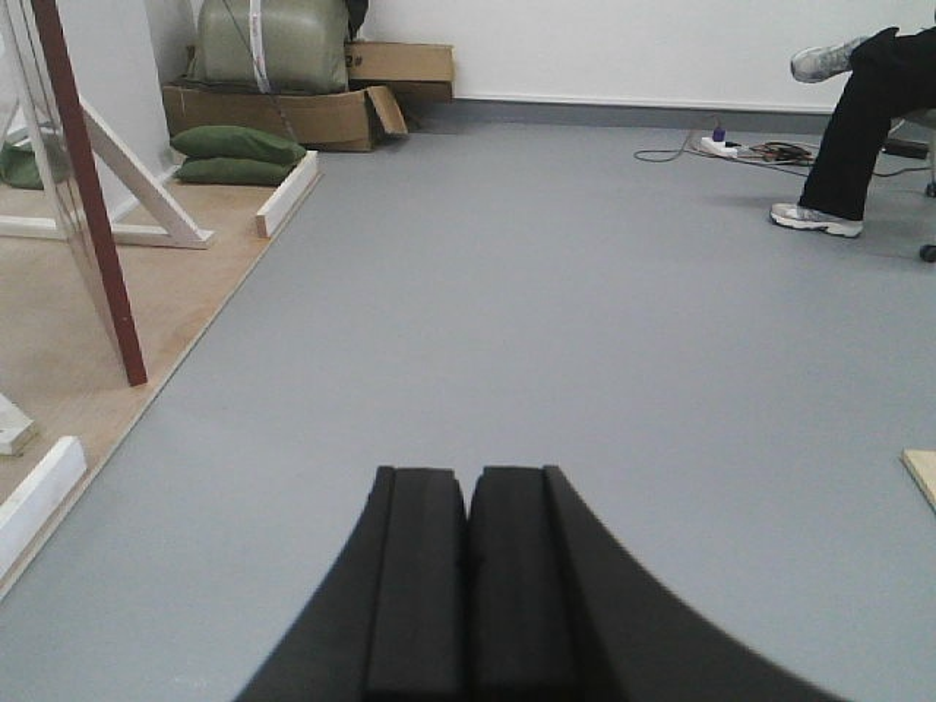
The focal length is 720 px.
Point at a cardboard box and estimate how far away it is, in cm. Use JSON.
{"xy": [417, 72], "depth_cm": 320.4}
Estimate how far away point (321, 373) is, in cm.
170.5
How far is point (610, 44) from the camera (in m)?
3.360
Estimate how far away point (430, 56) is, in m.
3.210
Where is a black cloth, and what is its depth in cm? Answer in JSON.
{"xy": [892, 84], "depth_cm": 222.5}
